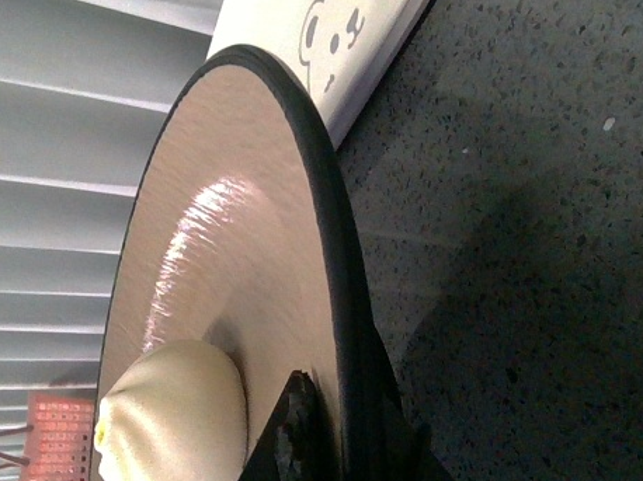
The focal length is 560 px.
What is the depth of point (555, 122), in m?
0.137
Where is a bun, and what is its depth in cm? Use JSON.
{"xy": [177, 438], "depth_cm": 15.1}
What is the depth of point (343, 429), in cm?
7.4
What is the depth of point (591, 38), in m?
0.129
